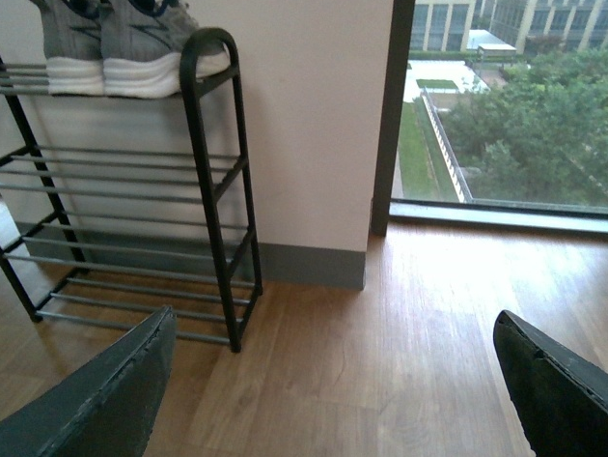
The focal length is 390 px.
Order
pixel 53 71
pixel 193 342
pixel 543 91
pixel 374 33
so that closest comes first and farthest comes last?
pixel 53 71, pixel 374 33, pixel 193 342, pixel 543 91

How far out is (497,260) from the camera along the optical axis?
972 mm

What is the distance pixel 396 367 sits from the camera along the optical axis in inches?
27.80

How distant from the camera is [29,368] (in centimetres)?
73.3

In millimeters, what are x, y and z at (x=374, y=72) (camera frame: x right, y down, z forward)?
(116, -254, 629)

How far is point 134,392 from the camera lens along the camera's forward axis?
0.258 ft

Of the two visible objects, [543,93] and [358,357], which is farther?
[543,93]

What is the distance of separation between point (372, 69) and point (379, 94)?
4.2 cm

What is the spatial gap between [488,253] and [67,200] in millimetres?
1034

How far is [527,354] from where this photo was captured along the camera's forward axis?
85 mm

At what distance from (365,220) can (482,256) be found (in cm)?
40.6

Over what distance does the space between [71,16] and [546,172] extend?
3.672 feet

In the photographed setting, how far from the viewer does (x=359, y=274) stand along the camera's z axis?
33.79 inches

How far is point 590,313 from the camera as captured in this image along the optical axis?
0.82 m

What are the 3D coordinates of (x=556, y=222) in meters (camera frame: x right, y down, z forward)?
(0.712, -0.016, 1.076)

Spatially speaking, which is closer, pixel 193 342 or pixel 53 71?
pixel 53 71

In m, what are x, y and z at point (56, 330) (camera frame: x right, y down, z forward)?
(-0.525, 0.217, 0.805)

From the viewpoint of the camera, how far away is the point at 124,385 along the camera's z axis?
2.94 inches

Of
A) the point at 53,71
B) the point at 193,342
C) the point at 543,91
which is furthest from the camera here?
the point at 543,91

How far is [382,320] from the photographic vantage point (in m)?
0.81

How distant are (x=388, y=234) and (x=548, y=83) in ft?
1.75

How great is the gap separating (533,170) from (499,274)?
339mm

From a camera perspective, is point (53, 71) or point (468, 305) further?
point (468, 305)
